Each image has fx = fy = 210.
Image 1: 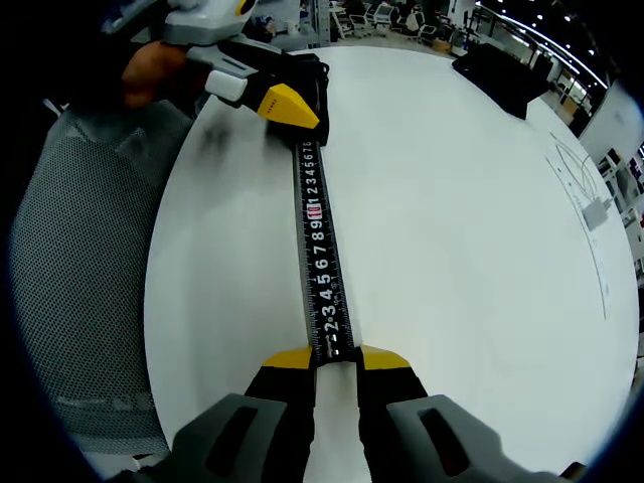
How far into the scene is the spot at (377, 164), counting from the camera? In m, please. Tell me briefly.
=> Roughly 0.183 m from the viewpoint.
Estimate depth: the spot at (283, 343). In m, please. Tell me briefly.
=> Close to 0.128 m.
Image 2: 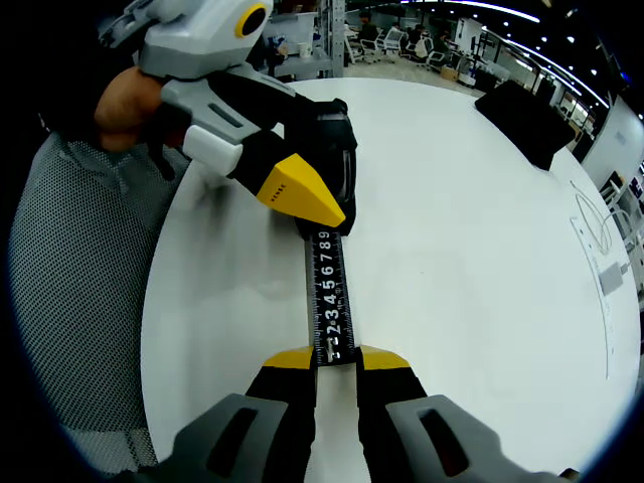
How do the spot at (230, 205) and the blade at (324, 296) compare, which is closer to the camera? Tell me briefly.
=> The blade at (324, 296) is nearer the lens.
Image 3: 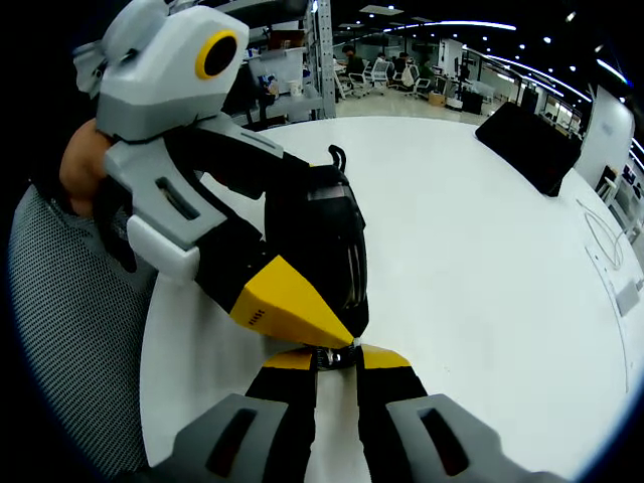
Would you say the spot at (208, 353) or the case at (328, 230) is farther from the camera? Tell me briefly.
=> The spot at (208, 353), by depth.
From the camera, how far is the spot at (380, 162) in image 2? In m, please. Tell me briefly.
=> 0.213 m from the camera.
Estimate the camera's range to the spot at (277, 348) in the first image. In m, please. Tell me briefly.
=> Estimated at 0.126 m.
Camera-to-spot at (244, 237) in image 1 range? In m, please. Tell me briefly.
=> About 0.159 m from the camera.
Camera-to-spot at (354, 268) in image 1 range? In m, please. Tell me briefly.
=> It's about 0.146 m away.
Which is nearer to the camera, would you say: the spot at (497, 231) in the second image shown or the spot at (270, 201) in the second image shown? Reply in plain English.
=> Should be the spot at (270, 201) in the second image shown.
